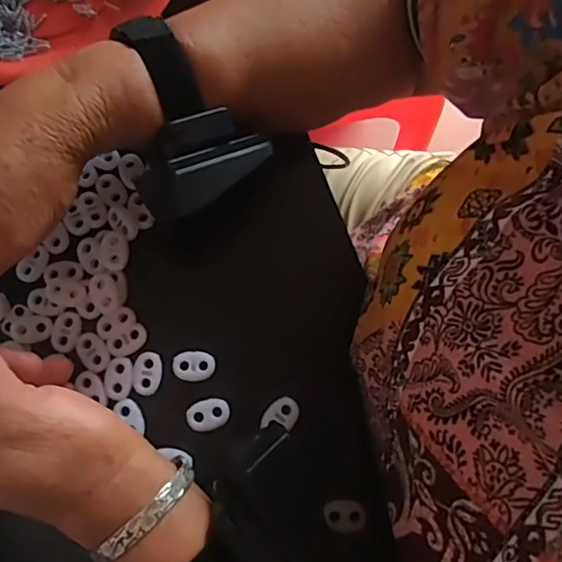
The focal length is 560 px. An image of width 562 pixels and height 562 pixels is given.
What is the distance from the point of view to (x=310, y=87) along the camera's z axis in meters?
0.295

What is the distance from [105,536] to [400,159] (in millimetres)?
426

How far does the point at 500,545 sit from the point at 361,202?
1.183 ft

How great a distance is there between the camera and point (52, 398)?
22.1 cm

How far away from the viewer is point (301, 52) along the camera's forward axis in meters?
0.276

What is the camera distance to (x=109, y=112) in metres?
0.240

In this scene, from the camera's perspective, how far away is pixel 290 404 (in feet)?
0.998

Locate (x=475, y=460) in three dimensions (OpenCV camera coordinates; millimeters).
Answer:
(66, 62, 209)

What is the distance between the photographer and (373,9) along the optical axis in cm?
28.3

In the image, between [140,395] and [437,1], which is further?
[140,395]

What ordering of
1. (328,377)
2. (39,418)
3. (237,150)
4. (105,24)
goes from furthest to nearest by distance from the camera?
(328,377), (105,24), (237,150), (39,418)

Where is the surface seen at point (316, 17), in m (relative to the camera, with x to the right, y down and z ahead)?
(0.017, -0.131, 0.276)

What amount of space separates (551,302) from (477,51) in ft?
0.391

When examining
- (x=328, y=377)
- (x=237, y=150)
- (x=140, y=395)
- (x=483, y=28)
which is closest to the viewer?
(x=483, y=28)

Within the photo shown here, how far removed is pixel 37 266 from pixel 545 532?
0.264m

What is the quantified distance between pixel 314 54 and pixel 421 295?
0.135 meters

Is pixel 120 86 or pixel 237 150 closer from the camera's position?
pixel 120 86

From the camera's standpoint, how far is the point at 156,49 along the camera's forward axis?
0.253 m

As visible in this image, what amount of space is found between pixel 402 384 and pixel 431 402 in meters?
0.018

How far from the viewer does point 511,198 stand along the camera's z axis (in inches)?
8.24

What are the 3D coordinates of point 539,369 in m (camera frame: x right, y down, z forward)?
(0.081, 0.028, 0.192)

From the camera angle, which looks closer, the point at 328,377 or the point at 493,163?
the point at 493,163

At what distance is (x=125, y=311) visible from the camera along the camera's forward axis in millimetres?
306
